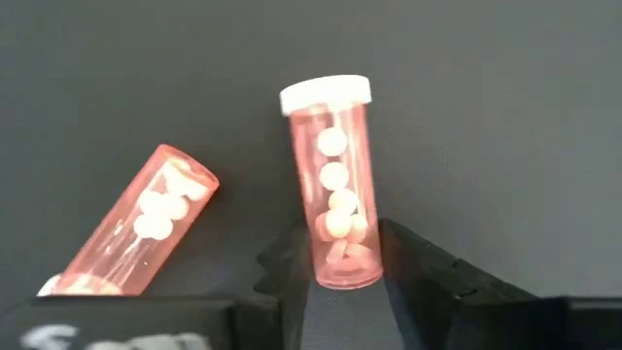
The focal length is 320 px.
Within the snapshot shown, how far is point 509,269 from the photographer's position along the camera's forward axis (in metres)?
0.120

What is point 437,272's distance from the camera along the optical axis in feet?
0.217

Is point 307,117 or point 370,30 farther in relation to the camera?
point 370,30

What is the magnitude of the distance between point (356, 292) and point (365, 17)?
104mm

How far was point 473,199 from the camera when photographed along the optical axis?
11.9cm

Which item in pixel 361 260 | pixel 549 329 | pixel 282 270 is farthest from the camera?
pixel 361 260

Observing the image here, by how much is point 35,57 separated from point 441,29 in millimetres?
152

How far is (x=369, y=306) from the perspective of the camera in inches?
4.75

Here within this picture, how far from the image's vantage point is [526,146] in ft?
0.387

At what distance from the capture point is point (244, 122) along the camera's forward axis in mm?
118

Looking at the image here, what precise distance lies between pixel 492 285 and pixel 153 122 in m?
0.118

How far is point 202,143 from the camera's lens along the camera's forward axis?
11.8cm

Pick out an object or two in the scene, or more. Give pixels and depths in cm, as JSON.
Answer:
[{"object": "pink bottle", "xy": [335, 186], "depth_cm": 9.5}]

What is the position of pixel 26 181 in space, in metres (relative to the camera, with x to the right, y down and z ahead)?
(-0.109, 0.002, 0.118)

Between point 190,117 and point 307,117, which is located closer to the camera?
point 307,117

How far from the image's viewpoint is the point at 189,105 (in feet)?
0.385

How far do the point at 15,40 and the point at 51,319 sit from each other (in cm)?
13.3

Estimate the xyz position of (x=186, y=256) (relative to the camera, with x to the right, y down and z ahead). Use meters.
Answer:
(-0.048, 0.030, 0.120)
